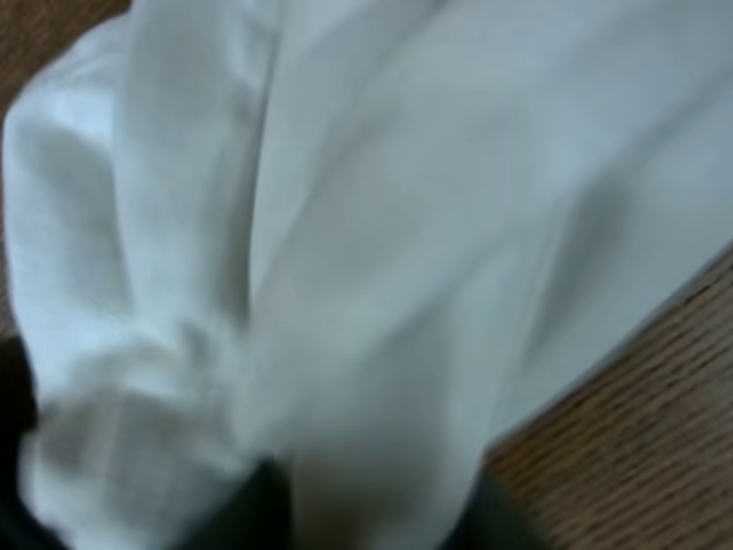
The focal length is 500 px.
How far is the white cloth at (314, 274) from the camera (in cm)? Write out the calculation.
Actual size ≈ 13.3 cm
Opposite edges: (9, 274), (692, 274)
Size in pixels = 692 - 9 = 683 px
Depth = focal length · actual size / size in pixels = 500 · 13.3 / 683 = 9.7 cm
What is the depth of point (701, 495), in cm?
9.3
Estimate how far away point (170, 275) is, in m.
0.10
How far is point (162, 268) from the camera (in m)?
0.10
